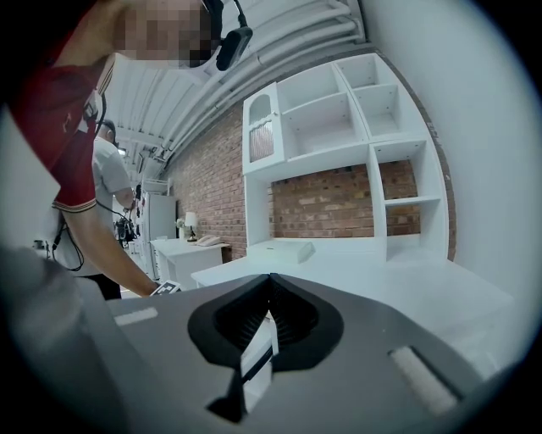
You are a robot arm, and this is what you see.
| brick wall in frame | YES |
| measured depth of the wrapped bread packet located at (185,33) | Not in frame |
